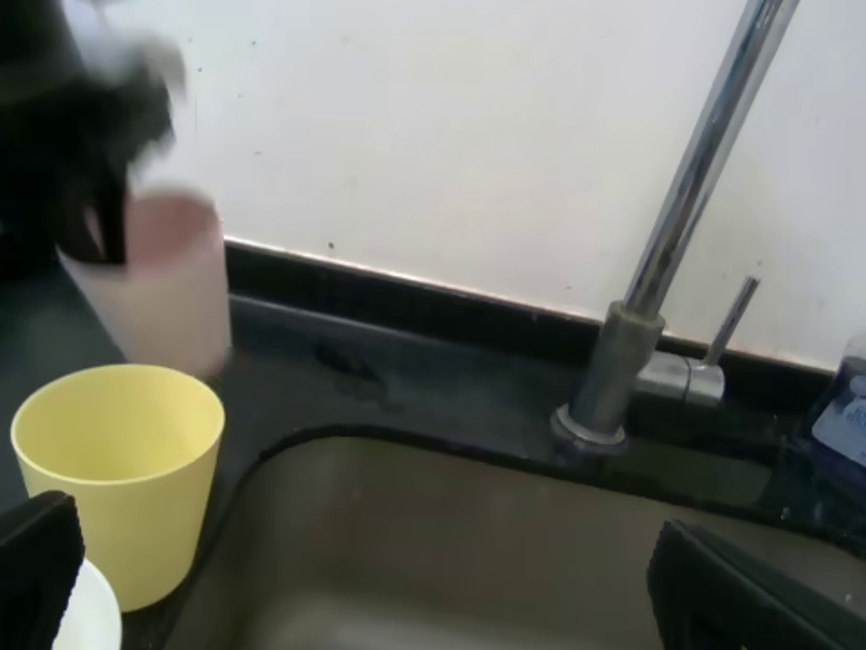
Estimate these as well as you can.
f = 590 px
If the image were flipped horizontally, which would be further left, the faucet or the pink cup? The faucet
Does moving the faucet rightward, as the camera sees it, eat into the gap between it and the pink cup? No
